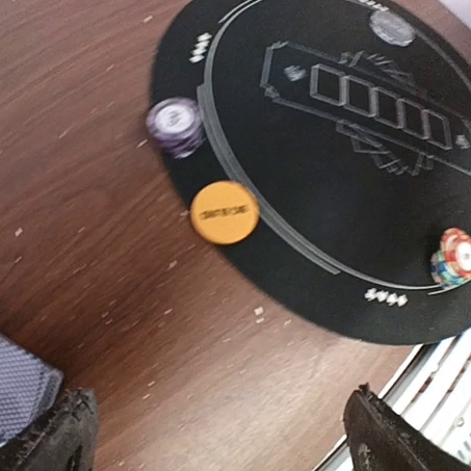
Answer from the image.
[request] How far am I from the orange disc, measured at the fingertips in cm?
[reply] 18.3
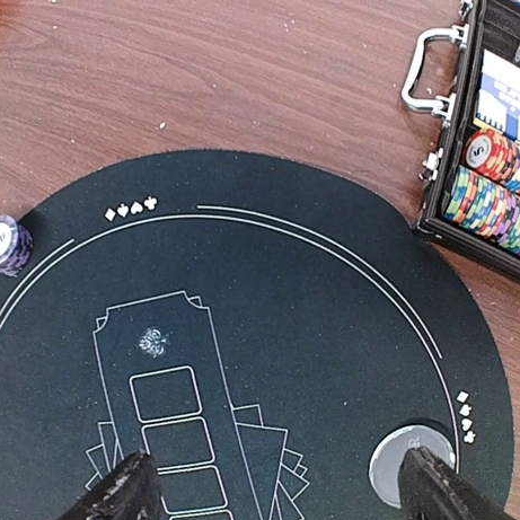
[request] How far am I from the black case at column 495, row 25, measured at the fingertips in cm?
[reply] 41.3
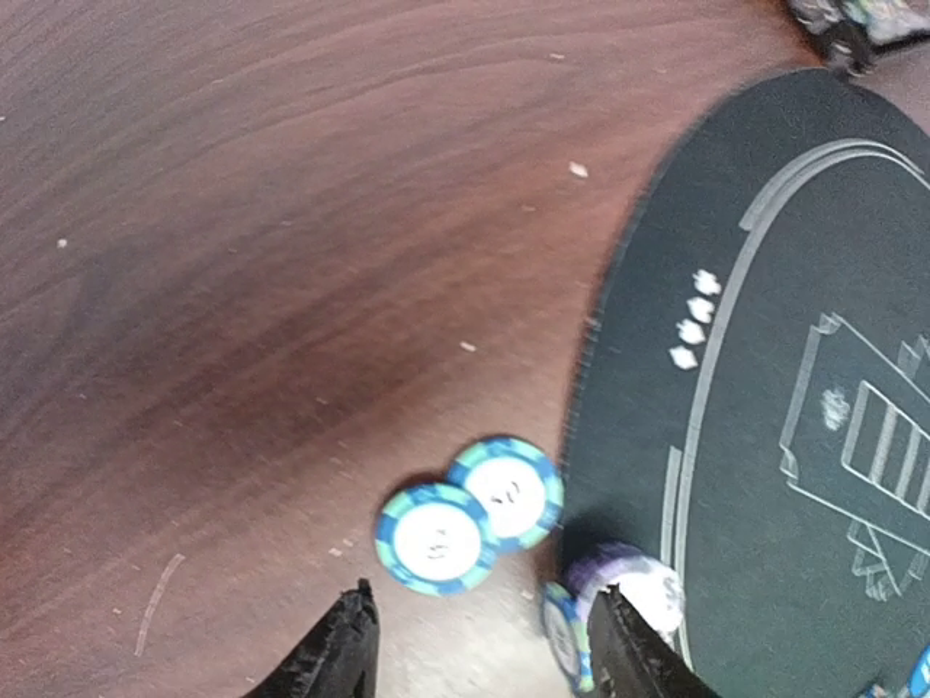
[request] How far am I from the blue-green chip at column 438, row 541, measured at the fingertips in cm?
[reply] 6.1
